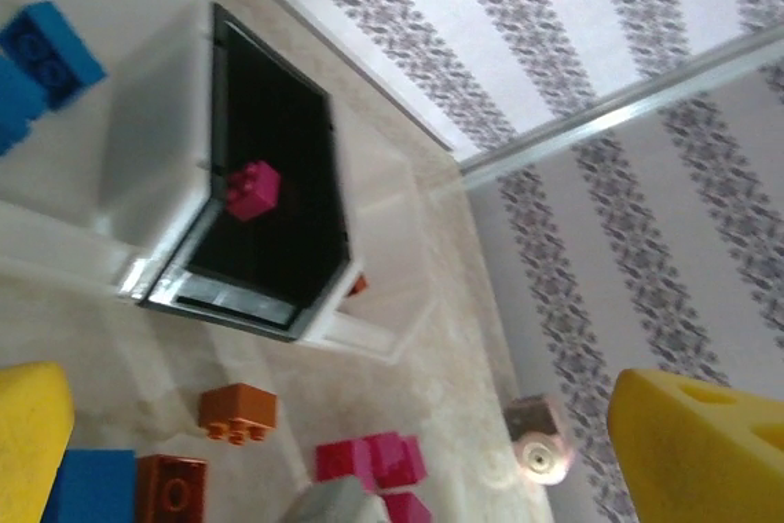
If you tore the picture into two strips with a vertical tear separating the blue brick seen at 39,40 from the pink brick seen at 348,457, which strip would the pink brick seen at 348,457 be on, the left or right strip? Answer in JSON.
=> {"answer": "right"}
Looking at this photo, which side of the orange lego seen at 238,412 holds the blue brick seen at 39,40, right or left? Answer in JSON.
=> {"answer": "left"}
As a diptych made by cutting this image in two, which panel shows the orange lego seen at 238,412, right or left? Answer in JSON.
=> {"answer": "left"}
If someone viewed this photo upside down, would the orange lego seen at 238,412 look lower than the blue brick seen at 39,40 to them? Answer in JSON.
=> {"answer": "no"}
